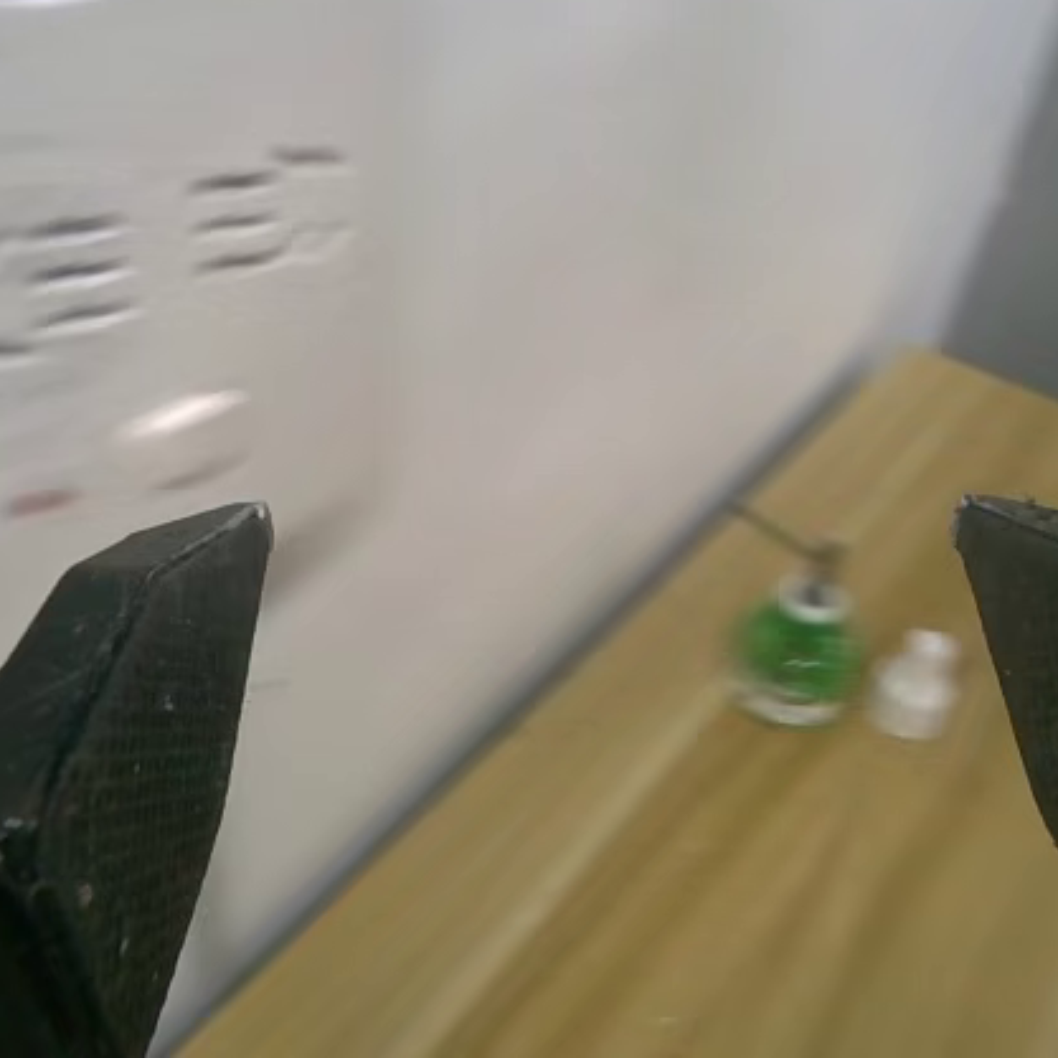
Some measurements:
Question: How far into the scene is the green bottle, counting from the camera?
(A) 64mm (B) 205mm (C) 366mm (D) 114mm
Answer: (C) 366mm

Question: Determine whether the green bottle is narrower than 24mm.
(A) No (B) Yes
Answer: (A) No

